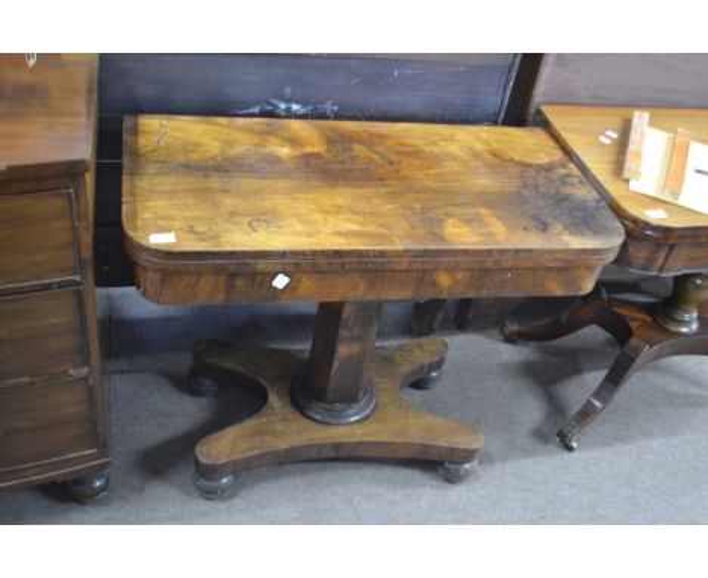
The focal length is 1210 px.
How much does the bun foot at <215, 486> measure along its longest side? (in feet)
0.3
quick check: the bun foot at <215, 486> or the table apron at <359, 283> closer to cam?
table apron
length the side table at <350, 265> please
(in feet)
3.0
